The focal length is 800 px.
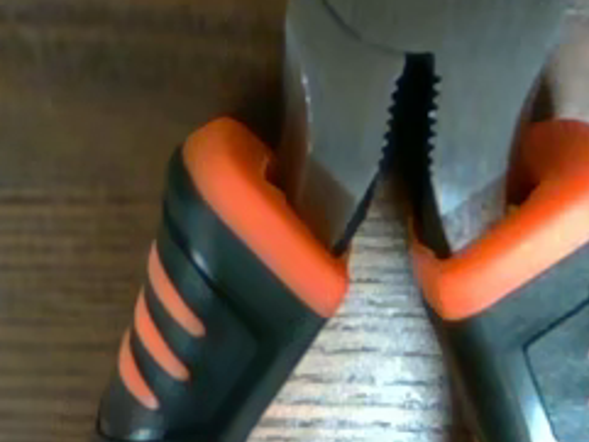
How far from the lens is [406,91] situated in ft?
0.240

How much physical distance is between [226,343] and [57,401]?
27 mm

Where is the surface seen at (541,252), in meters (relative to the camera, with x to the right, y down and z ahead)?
(0.020, 0.003, 0.072)

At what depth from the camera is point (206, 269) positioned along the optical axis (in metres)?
0.070

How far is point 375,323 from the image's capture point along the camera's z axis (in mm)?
85

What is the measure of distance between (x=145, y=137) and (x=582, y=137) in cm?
3.8

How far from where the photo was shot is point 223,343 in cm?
7.1

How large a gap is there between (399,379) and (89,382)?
0.034 m

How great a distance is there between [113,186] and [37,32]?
0.053 feet

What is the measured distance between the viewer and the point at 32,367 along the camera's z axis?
0.084 meters

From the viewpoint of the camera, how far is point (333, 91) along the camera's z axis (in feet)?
0.229

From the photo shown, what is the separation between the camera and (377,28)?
0.227ft

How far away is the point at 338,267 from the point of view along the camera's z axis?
7.4 cm

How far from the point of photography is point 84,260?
8.0cm

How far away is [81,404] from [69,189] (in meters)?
0.026

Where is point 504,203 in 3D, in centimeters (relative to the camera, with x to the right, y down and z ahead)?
(1.7, -0.1, 7.4)

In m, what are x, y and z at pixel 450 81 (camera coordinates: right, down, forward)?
(0.012, -0.011, 0.071)

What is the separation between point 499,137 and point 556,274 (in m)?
0.012
